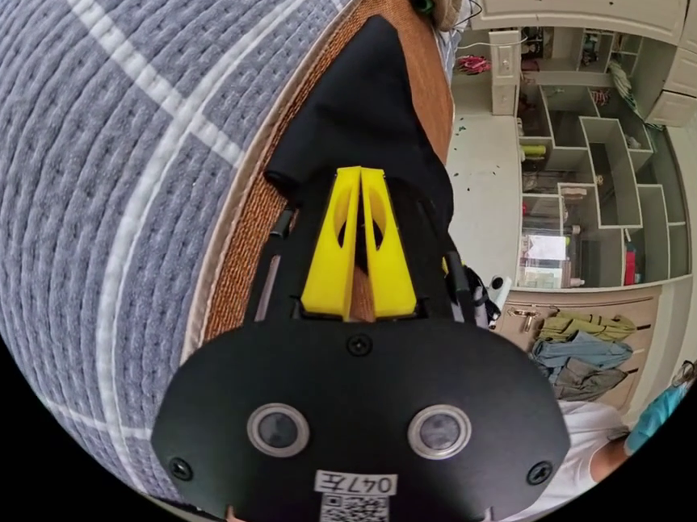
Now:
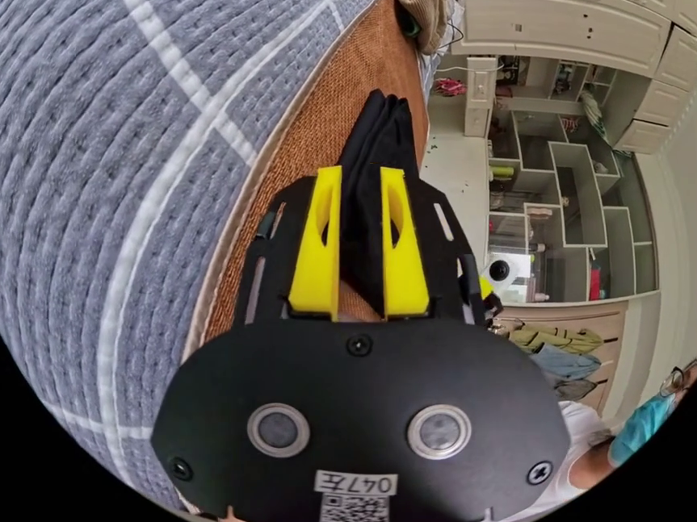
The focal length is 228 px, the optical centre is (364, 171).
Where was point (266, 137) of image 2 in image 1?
[254, 135]
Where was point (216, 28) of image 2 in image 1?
[182, 26]
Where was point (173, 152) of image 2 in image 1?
[147, 164]
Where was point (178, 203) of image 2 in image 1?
[159, 216]
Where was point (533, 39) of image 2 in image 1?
[554, 8]
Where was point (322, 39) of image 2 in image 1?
[316, 21]
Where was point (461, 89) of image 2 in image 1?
[485, 65]
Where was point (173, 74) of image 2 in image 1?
[139, 83]
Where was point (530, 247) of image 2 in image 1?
[565, 229]
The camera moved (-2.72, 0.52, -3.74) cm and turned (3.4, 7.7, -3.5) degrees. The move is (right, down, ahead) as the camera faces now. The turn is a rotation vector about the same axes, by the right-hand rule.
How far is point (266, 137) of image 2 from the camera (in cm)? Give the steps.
Match in image 1: (254, 135)
Lens distortion: too large to triangulate
Depth by eye: about 23.1 cm
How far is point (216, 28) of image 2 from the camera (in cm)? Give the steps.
Match in image 1: (182, 26)
Lens distortion: too large to triangulate
Depth by eye: about 15.1 cm
